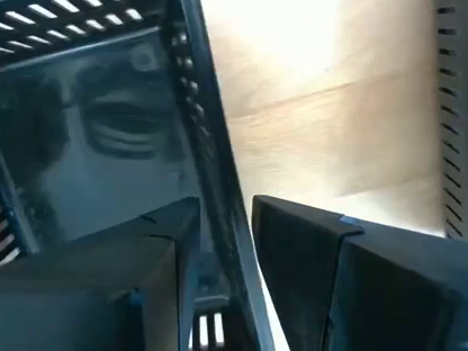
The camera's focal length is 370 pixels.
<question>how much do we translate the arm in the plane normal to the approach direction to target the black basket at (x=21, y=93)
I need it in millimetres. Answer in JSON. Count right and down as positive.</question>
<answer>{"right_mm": -79, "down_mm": -27}</answer>
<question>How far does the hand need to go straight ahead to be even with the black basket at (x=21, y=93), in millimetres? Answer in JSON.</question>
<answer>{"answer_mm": 52}</answer>
